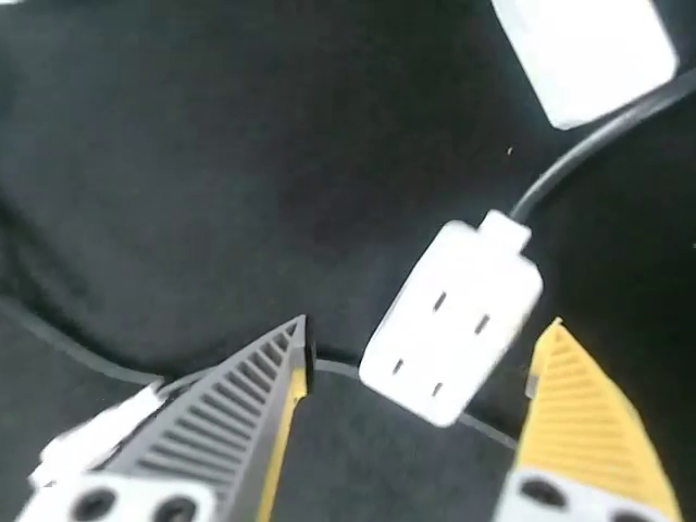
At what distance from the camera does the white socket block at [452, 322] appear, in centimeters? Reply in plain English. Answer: The estimated depth of the white socket block at [452, 322] from the camera is 12.7 cm.
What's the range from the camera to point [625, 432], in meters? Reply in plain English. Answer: Measured from the camera, point [625, 432] is 0.088 m away.
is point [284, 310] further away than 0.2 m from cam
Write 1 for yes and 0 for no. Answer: 0
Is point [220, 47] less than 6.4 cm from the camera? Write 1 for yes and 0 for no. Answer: 0
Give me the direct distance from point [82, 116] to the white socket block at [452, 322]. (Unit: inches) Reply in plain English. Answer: In the real scene, point [82, 116] and the white socket block at [452, 322] are separated by 5.1 in, point to point.
